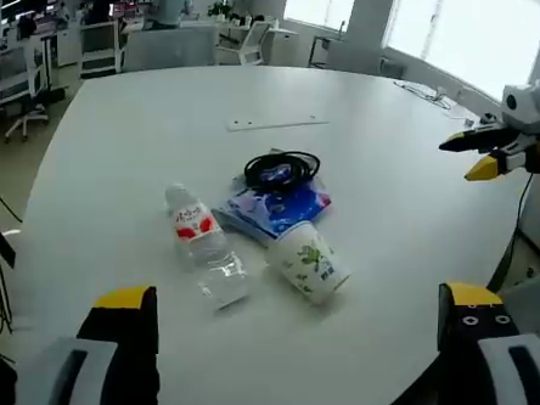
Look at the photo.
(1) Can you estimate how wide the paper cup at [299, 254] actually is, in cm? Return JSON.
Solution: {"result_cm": 6.0}
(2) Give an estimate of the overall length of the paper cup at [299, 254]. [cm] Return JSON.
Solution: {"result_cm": 8.4}
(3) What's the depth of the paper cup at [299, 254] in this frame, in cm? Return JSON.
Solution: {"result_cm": 26.4}
